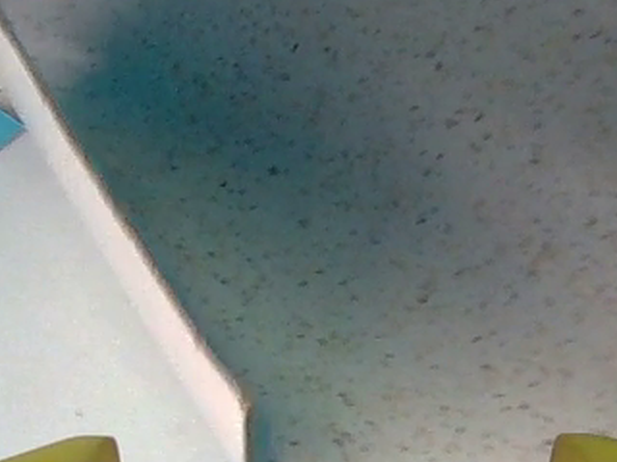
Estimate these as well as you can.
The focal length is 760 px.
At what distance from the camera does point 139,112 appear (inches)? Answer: Looks like 12.7in.
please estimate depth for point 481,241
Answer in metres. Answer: Somewhere near 0.248m.
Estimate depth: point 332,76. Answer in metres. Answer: I'd say 0.281m.
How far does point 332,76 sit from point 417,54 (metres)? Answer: I get 0.034m.
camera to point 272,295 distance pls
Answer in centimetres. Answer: The camera is 28.4cm from point 272,295.
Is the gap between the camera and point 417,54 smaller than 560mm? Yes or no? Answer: Yes.
